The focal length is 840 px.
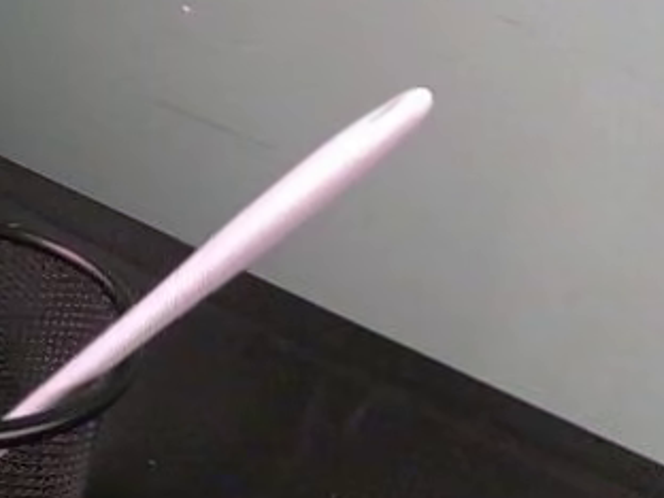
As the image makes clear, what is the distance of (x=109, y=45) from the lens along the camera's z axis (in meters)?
0.757

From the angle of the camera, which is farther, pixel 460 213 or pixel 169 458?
pixel 460 213

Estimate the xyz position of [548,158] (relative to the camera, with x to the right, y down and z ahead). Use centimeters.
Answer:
(17.4, -7.3, 68.1)

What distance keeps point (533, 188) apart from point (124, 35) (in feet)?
1.261

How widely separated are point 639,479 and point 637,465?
1.1 centimetres

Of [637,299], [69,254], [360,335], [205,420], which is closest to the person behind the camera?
[69,254]

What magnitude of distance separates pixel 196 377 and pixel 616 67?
437 mm

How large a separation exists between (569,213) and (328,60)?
0.776 feet

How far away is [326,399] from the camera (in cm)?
37.9

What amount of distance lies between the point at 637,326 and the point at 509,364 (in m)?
0.115

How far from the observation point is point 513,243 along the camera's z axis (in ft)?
2.349

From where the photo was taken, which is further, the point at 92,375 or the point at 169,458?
the point at 169,458

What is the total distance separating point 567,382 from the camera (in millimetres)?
750

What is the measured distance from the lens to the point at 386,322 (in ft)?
2.555

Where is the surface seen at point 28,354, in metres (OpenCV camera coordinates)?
(-0.090, 0.031, 0.246)

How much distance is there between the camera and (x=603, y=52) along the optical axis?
64.1 cm

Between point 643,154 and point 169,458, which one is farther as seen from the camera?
point 643,154

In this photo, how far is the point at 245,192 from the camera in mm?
771

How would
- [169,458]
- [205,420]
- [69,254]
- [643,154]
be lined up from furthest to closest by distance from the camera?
[643,154]
[205,420]
[169,458]
[69,254]

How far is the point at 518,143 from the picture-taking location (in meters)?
0.684

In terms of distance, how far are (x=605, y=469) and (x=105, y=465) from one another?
0.237 meters

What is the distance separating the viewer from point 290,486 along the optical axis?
329 mm

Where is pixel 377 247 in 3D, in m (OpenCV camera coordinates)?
(0.041, -0.001, 0.754)
